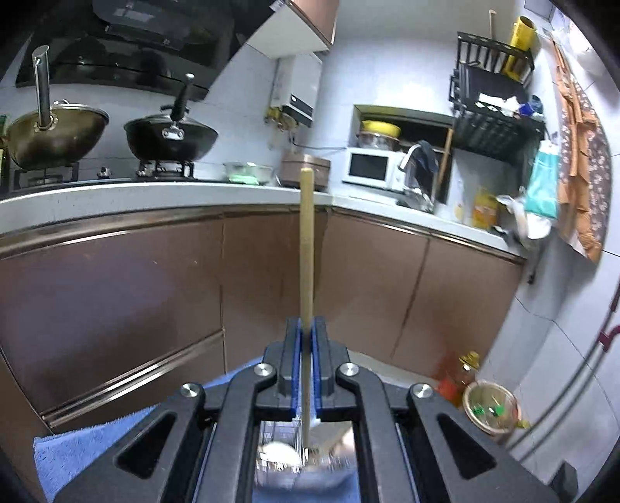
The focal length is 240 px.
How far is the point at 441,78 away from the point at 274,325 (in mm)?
1782

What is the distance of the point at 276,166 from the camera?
58.47 inches

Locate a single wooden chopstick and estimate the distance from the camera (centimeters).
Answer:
(305, 247), 10.6 centimeters

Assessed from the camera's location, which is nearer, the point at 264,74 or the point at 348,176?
the point at 264,74

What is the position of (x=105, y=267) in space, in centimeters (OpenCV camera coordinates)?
(-34.0, 1.2, 29.2)

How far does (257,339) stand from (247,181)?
622 mm

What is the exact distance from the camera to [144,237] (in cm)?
35.4

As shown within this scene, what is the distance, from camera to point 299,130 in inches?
61.46

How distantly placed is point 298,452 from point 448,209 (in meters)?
1.423

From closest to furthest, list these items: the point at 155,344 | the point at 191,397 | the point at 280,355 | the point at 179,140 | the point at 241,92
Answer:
the point at 191,397, the point at 280,355, the point at 155,344, the point at 179,140, the point at 241,92

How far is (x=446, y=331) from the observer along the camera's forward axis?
2.825 ft

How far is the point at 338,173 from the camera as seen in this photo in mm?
1526

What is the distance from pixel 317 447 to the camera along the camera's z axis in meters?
0.178

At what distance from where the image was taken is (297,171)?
1313 millimetres

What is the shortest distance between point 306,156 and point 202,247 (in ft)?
3.248

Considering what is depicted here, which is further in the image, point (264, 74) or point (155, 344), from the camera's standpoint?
point (264, 74)

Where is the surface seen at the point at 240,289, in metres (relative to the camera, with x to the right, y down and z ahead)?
(-0.189, 0.083, 0.647)

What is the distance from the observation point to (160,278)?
40.7cm
